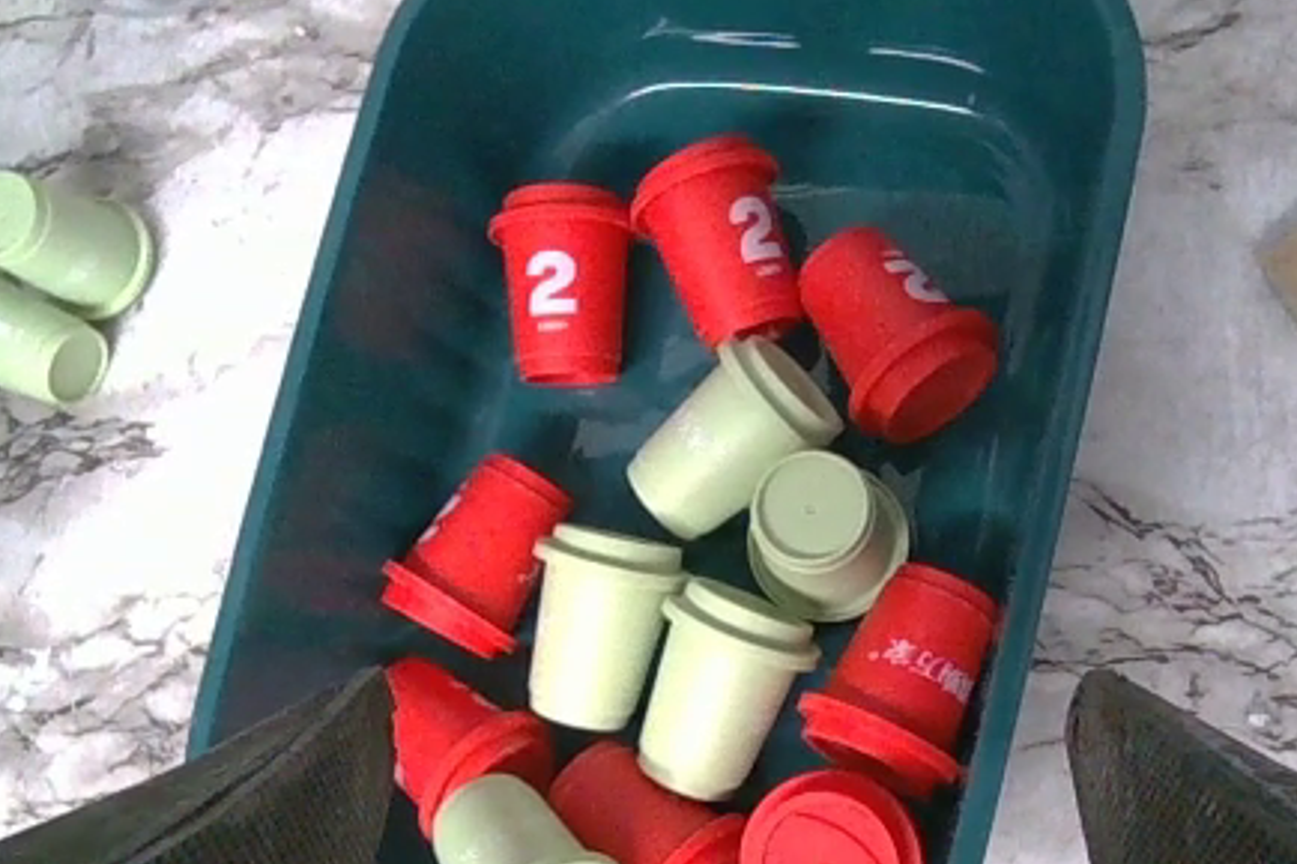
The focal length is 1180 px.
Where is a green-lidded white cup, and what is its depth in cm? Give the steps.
Location: (757, 411)
Edges: (640, 501), (801, 373)
Span in pixels = √((801 − 640)² + (501 − 373)²) = 206 px
Physical span ≈ 4.6 cm
Depth = focal length × physical span / span in pixels = 1180 × 4.6 / 206 = 26.3 cm
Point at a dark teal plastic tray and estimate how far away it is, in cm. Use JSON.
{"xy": [924, 40], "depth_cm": 27.7}
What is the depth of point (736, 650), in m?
0.247
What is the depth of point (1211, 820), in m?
0.104
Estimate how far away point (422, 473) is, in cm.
27.9
